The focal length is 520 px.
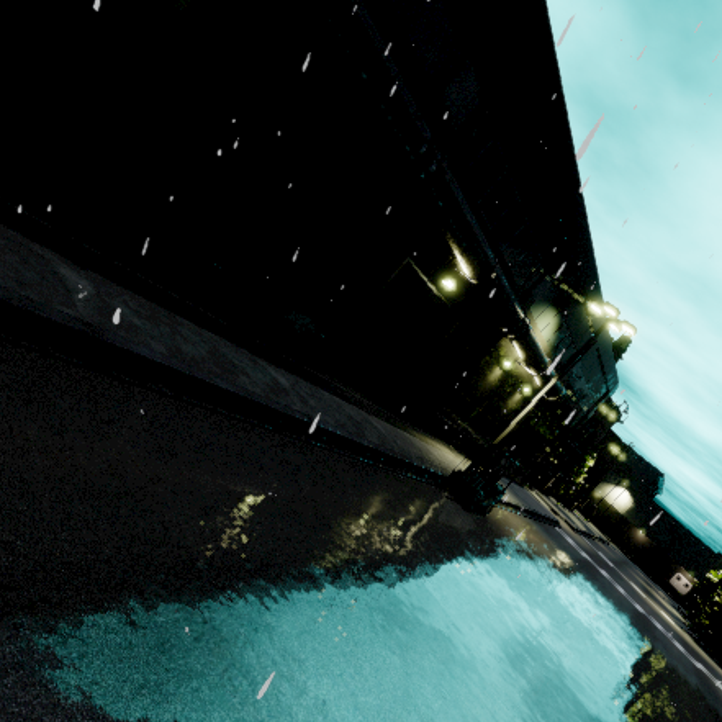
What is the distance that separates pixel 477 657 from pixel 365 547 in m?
2.32

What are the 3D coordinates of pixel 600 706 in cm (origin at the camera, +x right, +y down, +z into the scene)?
(477, 690, 1009)

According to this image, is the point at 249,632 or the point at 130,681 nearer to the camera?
the point at 130,681

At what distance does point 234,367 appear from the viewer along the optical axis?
10.2 metres

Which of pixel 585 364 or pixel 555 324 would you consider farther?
pixel 585 364

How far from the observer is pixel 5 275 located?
253 inches

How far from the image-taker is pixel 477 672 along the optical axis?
7360 millimetres

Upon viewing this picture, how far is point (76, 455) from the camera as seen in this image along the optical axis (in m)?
5.03

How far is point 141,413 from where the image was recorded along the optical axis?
6622 millimetres

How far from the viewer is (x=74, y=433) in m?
5.31

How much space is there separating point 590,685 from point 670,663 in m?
15.5

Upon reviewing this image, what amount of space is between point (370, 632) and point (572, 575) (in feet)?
64.2

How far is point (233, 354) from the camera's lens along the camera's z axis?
1085cm

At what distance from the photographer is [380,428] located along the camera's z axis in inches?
638

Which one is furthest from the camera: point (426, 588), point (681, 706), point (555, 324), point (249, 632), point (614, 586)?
point (614, 586)

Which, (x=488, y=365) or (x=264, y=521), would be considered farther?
(x=488, y=365)

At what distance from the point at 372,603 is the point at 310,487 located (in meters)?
2.34

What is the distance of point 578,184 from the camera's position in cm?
1846

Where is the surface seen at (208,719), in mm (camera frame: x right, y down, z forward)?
(-1043, 2491, 3662)

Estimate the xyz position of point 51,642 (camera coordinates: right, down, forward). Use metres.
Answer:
(-1.91, 1.76, 3.34)

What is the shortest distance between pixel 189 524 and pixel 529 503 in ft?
103

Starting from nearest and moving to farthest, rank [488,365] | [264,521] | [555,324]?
[264,521]
[488,365]
[555,324]

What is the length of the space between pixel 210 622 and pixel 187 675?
0.60 m
